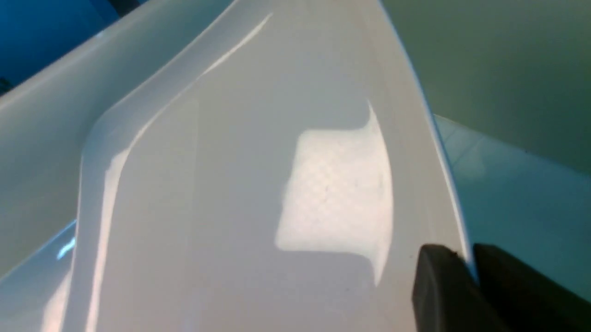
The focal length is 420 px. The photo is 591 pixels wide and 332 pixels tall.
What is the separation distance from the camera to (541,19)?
22.9 cm

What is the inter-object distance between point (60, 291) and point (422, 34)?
1.115ft

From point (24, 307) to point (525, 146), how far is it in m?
0.398

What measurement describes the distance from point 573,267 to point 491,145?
4.21 inches

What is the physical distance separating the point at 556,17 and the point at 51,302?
397 millimetres

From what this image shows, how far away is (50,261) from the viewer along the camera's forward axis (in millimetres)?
332

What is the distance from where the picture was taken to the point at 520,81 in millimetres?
270

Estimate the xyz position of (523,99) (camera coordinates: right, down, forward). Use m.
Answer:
(0.145, -0.049, 0.279)

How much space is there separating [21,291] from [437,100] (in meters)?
0.364

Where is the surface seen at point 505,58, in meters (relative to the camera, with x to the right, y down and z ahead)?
(0.128, -0.073, 0.266)

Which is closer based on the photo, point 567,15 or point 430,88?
point 567,15

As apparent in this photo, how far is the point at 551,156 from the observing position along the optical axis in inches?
11.43

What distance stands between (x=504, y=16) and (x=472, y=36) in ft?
0.092

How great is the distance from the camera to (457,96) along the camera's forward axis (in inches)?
12.69

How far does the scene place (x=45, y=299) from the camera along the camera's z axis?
0.333m

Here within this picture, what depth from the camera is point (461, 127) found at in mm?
337

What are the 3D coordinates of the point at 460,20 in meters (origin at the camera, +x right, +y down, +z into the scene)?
(0.100, -0.098, 0.268)

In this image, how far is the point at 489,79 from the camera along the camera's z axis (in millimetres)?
288

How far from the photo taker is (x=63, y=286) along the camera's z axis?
1.091 feet

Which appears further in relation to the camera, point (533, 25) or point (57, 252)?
point (57, 252)
